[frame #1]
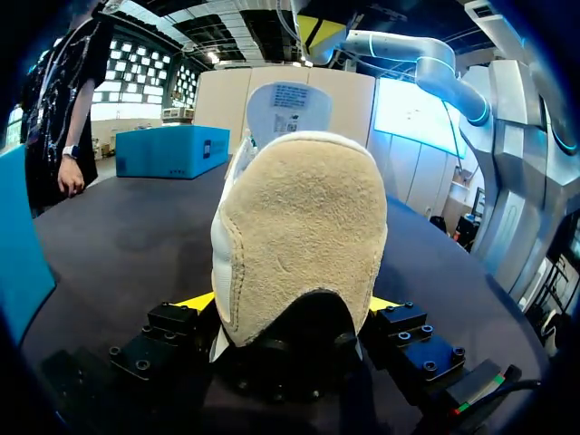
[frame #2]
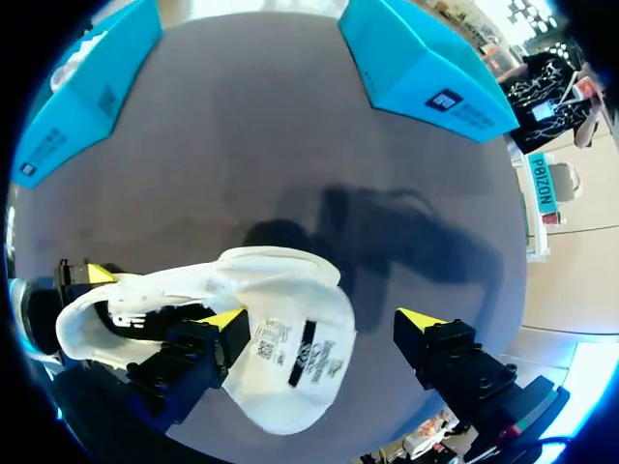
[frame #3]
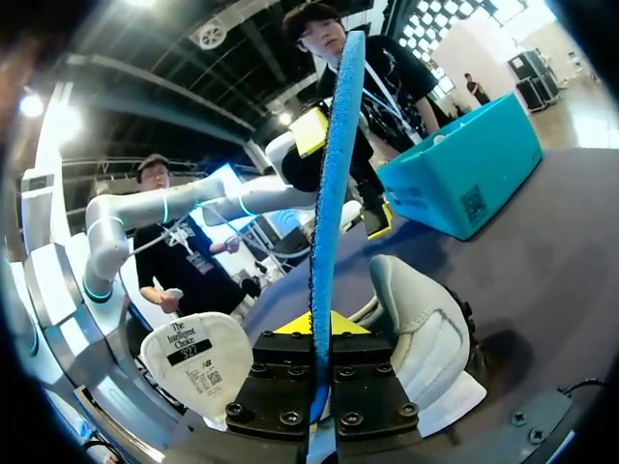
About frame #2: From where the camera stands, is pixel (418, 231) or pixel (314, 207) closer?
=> pixel (314, 207)
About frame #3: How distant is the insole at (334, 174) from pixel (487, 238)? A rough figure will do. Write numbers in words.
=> twenty-seven centimetres
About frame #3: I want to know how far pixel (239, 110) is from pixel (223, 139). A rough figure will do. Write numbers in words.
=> one hundred eight centimetres
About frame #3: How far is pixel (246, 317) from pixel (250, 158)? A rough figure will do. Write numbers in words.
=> six hundred seventy-one centimetres
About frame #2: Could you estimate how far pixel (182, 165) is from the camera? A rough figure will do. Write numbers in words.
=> eighteen centimetres
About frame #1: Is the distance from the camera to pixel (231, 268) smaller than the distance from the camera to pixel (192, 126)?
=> yes
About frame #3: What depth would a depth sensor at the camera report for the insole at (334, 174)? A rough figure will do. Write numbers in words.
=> six centimetres
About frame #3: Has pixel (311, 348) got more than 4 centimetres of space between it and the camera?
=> yes
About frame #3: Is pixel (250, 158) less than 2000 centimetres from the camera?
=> yes
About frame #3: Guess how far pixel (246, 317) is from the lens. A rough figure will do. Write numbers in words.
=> seventy-one centimetres
